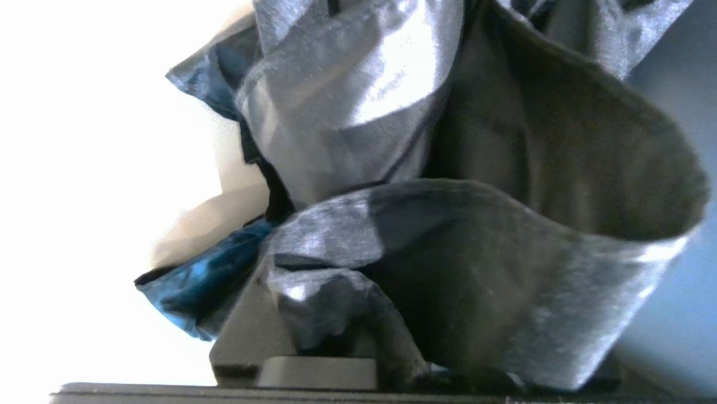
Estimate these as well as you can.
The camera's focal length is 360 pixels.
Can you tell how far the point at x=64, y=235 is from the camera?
About 7.5 inches

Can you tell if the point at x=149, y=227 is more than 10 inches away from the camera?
No

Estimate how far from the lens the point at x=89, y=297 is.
About 8.2 inches

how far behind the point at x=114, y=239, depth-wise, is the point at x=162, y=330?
About 1.5 inches

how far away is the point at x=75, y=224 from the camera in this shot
About 7.5 inches

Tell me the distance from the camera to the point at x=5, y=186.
About 6.6 inches

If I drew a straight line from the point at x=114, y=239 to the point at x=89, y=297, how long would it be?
About 1.6 inches

